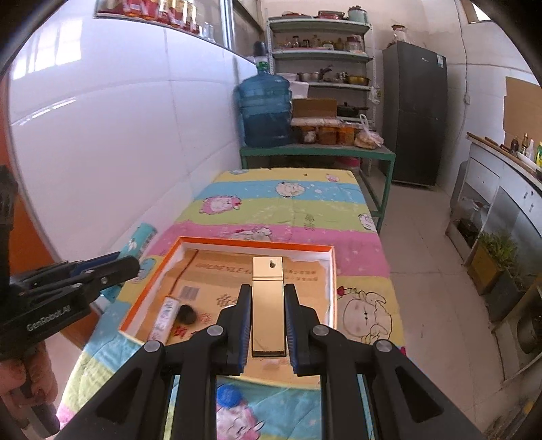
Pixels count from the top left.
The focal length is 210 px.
Quick one: the spot at column 249, row 408 nearer the lens than the spot at column 136, row 126?
A) Yes
B) No
Answer: A
need distance the spot at column 249, row 408 to the spot at column 409, row 203
A) 566 mm
B) 1023 mm
C) 1850 mm
D) 313 mm
Answer: C
Tell me the distance between the camera and the spot at column 397, row 330.
A) 236 mm
B) 431 mm
C) 71 mm
D) 129 mm
Answer: A
How far is the spot at column 400, row 114 from where the picture was taken?
A) 5914 mm
B) 12461 mm
C) 1332 mm
D) 2806 mm
Answer: C
For this image, determine the depth of the spot at column 372, row 285.
A) 479 mm
B) 307 mm
Answer: B
